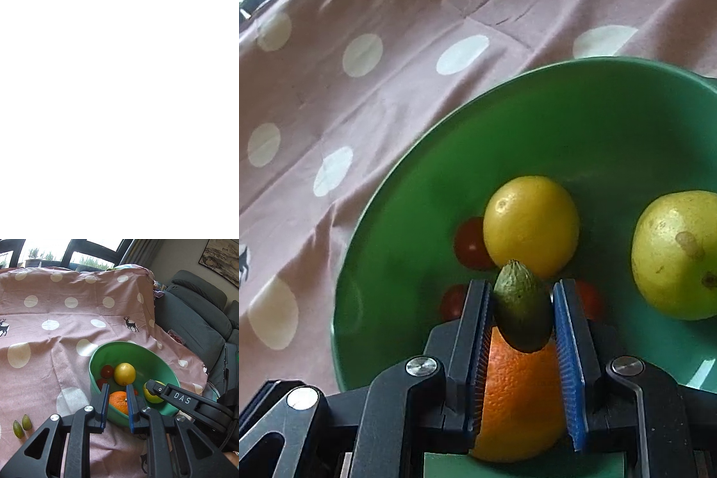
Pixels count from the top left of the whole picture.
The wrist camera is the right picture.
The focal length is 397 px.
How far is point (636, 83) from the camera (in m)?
0.181
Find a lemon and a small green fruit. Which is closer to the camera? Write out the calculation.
Lemon: pixel (530, 225), depth ≈ 19.2 cm
Small green fruit: pixel (521, 313), depth ≈ 11.4 cm
Depths: 11.4 < 19.2
Closer: small green fruit
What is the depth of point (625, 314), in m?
0.186
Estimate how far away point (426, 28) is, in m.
0.492
